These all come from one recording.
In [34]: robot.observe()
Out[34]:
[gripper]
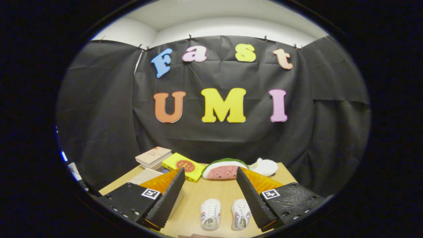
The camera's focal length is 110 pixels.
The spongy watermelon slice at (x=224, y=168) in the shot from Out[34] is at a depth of 53 cm.
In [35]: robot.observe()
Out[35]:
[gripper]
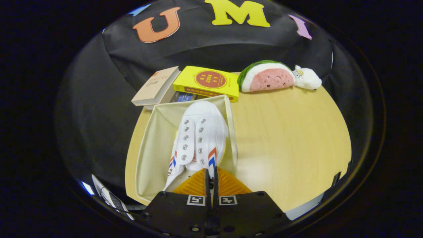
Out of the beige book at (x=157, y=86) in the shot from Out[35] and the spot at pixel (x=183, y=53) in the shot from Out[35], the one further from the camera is the spot at pixel (x=183, y=53) in the shot from Out[35].
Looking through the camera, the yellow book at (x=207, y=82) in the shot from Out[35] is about 31 cm away.
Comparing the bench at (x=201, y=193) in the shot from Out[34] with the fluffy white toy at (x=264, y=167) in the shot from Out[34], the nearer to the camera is the bench.
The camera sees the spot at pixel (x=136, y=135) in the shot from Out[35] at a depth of 32 cm.
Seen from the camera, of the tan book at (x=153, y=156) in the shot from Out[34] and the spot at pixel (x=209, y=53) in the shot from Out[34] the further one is the spot at pixel (x=209, y=53) in the shot from Out[34].
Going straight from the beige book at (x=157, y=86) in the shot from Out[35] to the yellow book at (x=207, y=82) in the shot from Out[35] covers 16 cm.
